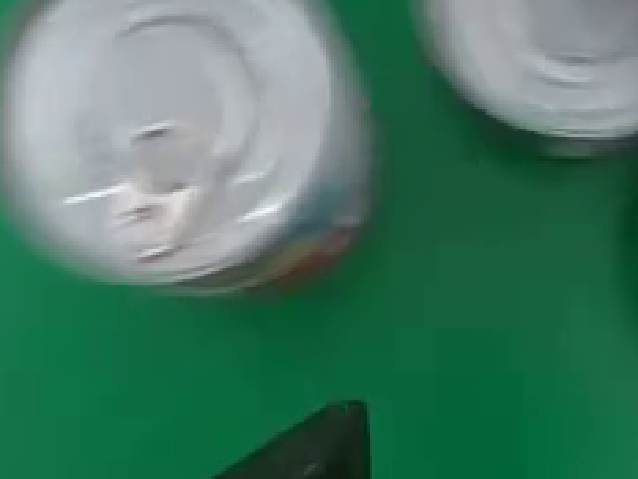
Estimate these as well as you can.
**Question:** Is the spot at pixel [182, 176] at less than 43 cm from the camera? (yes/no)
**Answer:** Yes

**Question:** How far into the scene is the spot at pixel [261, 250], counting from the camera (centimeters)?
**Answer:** ~21.2 cm

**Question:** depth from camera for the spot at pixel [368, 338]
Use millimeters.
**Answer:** ~264 mm

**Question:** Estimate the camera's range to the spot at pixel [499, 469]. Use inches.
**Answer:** ~9.9 in

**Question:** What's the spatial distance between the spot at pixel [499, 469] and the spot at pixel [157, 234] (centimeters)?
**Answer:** ~11.8 cm

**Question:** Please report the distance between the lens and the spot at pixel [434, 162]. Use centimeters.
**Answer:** ~26.7 cm

